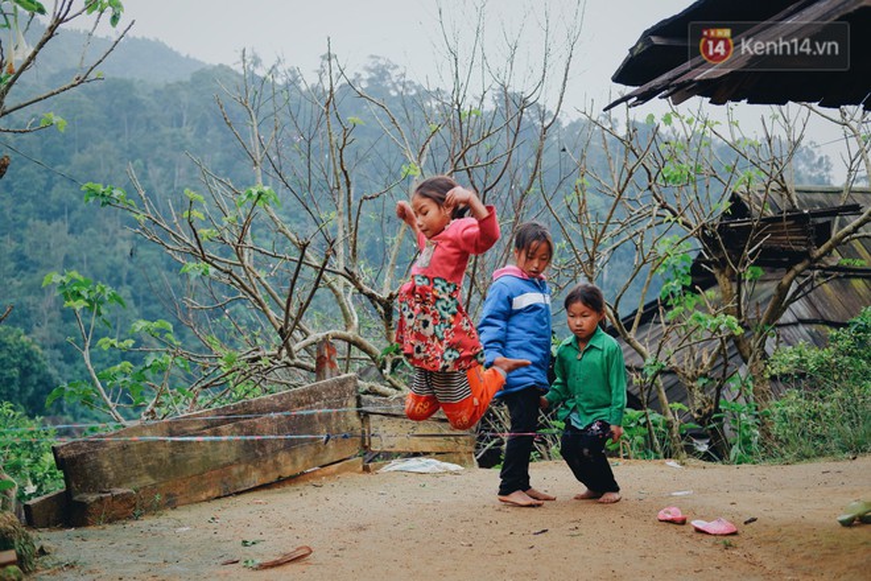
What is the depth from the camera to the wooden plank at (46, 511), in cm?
503.1
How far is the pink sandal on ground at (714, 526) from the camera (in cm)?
406.1
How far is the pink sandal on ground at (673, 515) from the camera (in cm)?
427.0
